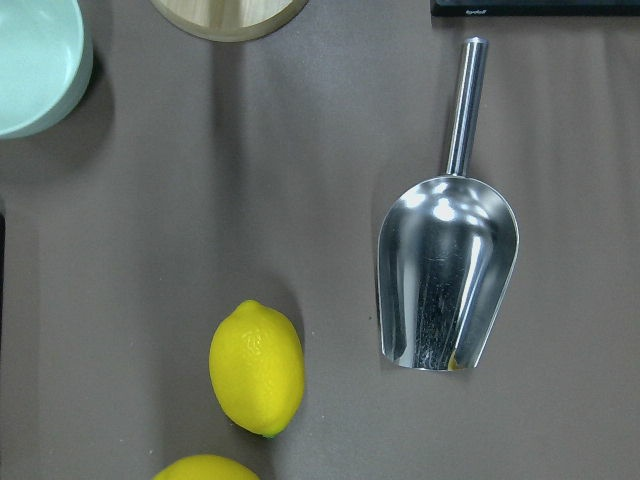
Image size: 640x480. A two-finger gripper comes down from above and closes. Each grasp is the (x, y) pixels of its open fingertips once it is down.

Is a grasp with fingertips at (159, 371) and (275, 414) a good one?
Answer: No

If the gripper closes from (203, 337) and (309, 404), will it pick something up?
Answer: Yes

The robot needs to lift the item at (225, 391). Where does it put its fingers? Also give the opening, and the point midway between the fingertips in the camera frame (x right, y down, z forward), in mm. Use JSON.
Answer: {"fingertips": [[206, 331], [314, 397]], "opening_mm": 90, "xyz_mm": [-43, 89, 327]}

